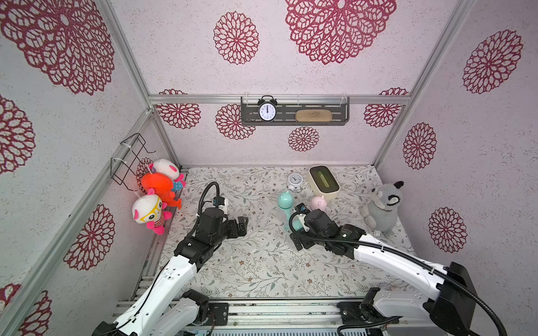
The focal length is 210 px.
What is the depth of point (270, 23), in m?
0.746
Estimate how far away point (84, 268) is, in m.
0.641
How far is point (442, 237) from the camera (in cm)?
81.6
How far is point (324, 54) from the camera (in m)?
0.823
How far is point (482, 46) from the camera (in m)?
0.658
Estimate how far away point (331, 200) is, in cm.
108.0
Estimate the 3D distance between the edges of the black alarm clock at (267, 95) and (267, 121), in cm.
11.8
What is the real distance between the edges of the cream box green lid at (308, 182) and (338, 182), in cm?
15.4
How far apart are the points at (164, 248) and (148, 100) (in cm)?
66.4
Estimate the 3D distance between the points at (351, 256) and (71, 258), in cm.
78.5
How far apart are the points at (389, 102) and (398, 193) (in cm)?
44.9
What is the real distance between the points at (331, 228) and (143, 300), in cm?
48.9
